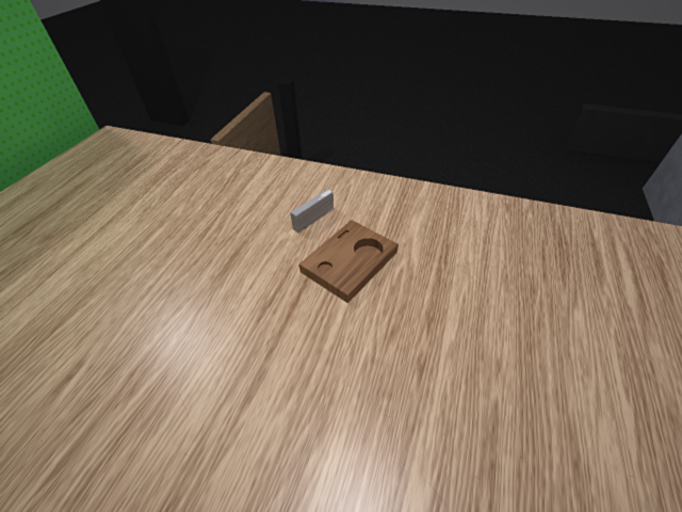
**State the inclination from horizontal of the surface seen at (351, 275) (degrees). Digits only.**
0

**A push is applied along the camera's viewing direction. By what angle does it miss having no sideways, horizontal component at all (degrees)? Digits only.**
43

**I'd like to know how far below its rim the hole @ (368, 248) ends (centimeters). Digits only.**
1.2

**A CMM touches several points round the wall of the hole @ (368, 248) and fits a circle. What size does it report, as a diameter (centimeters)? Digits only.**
3.1

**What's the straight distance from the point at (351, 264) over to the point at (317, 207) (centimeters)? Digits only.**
8.9

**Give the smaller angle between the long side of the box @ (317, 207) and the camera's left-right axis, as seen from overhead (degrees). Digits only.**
47

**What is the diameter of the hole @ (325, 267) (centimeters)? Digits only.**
1.5

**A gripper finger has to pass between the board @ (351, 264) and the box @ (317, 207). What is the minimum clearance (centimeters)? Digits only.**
3.8

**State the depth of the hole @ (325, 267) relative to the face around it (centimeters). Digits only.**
0.4

